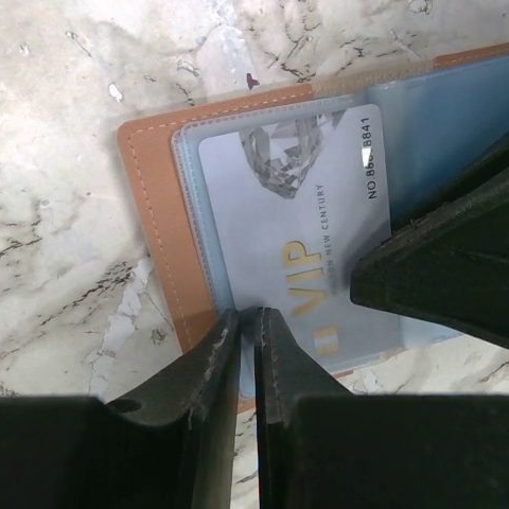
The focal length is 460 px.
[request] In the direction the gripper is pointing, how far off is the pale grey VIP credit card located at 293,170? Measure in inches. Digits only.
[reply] 1.1
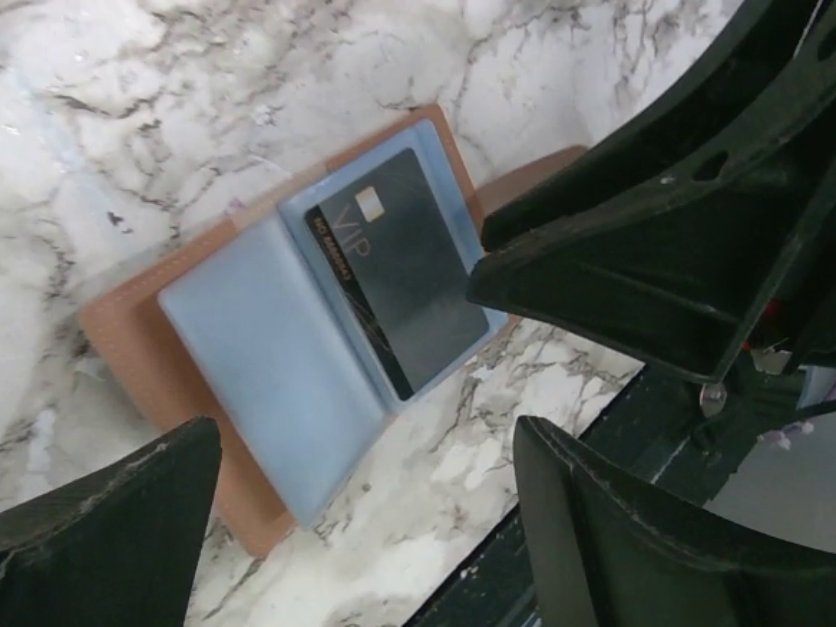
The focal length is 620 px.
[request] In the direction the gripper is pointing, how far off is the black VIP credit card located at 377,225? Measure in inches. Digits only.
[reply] 4.1
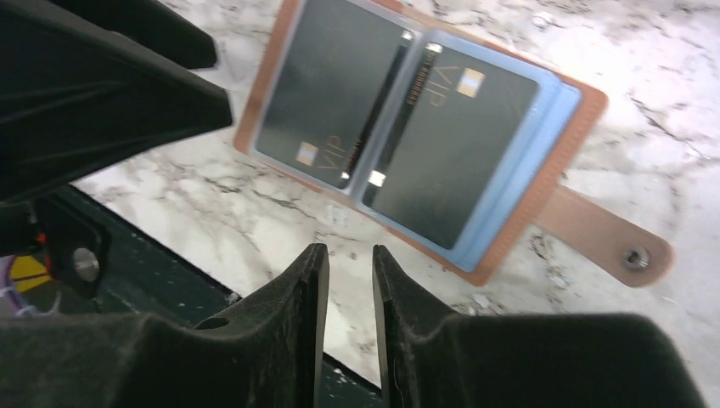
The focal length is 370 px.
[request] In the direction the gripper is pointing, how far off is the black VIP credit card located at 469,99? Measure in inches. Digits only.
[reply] 2.5
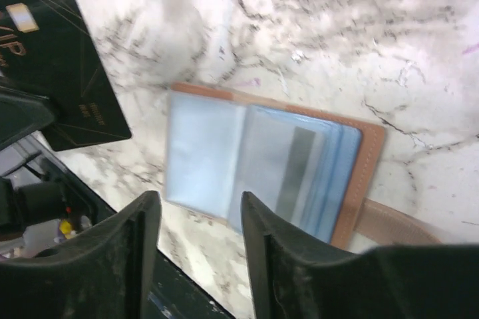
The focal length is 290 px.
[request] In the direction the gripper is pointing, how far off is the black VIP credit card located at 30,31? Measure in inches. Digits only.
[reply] 2.2
